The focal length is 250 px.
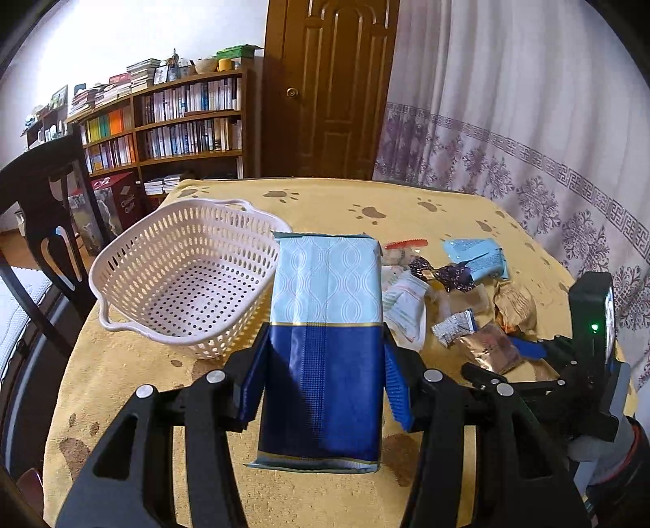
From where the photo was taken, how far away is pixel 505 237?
42.7 cm

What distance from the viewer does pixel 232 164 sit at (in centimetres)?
152.2

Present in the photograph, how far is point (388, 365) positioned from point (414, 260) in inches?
8.29

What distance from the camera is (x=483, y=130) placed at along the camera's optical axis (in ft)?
2.314

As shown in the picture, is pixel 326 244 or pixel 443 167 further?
pixel 443 167

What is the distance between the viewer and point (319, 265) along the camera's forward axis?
11.9 cm

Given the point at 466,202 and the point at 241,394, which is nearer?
the point at 241,394

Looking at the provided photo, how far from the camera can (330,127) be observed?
4.918 ft

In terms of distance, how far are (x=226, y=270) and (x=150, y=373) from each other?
0.141m

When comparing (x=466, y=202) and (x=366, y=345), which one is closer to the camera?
(x=366, y=345)

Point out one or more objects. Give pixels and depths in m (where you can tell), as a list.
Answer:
- white plastic basket (122, 252): 0.187 m
- dark chair (41, 195)
- tall packet (325, 284): 0.114 m

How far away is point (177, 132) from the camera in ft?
4.154

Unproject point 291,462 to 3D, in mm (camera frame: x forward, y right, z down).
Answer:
(76, -12, 77)

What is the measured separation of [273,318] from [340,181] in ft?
1.487

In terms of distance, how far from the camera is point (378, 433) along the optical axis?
0.082 meters

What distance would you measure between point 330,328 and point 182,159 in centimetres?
171.5

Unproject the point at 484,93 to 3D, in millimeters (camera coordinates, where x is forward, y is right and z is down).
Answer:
(620, 606, -644)

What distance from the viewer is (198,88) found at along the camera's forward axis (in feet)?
3.642
